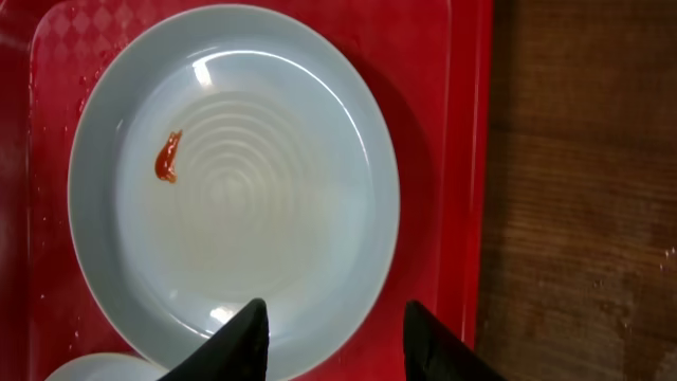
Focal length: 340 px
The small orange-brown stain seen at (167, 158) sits 20cm from the camera.
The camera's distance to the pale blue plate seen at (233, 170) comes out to 18cm.
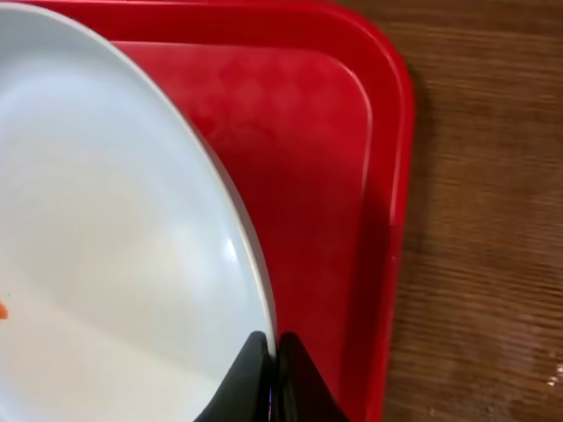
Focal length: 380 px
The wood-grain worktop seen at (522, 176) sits 16cm from the camera.
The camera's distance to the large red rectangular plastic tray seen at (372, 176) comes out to 16cm.
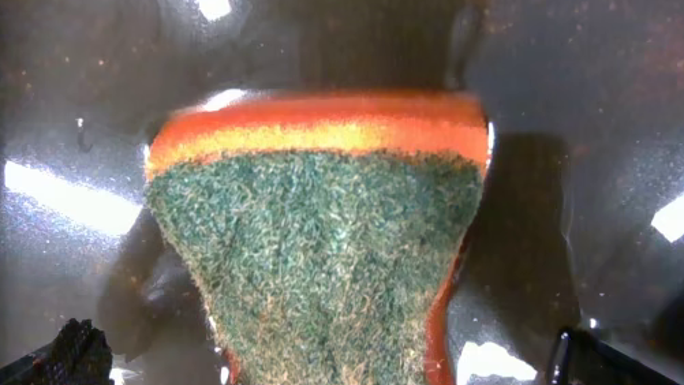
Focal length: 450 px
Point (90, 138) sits 9cm from the camera.
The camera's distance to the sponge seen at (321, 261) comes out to 8cm.
